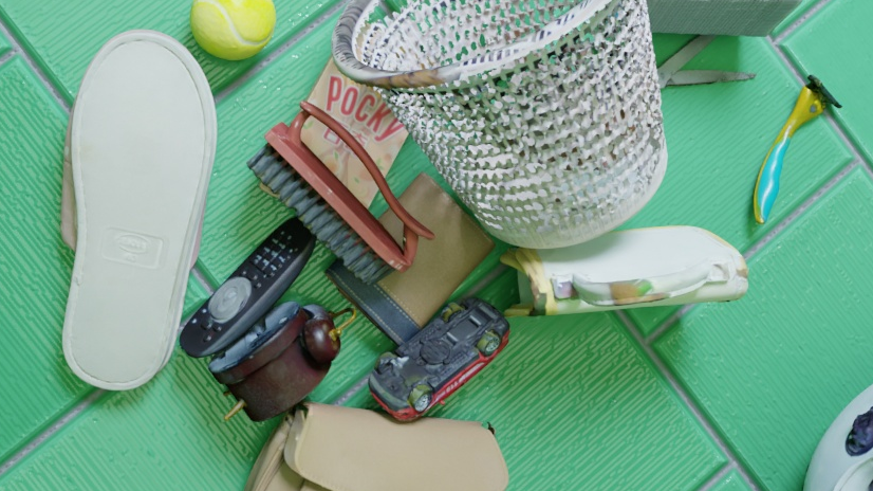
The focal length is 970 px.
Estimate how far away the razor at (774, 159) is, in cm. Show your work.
Edge pixels: (826, 88), (755, 222)
True span across the view ≈ 12.7 cm
Span in pixels = √((826 - 755)² + (222 - 88)²) = 152 px
Depth = focal length · true span / span in pixels = 970 · 12.7 / 152 = 81.0 cm
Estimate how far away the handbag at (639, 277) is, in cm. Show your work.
Edge pixels: (518, 280), (746, 261)
True span across the view ≈ 16.8 cm
Span in pixels = √((746 - 518)² + (280 - 261)²) = 229 px
Depth = focal length · true span / span in pixels = 970 · 16.8 / 229 = 71.2 cm
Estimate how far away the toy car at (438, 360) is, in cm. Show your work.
Edge pixels: (379, 404), (501, 313)
True span across the view ≈ 11.7 cm
Span in pixels = √((501 - 379)² + (404 - 313)²) = 152 px
Depth = focal length · true span / span in pixels = 970 · 11.7 / 152 = 74.7 cm
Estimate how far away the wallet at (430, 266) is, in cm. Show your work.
Edge pixels: (462, 208), (361, 311)
True span across the view ≈ 11.5 cm
Span in pixels = √((462 - 361)² + (311 - 208)²) = 144 px
Depth = focal length · true span / span in pixels = 970 · 11.5 / 144 = 77.5 cm
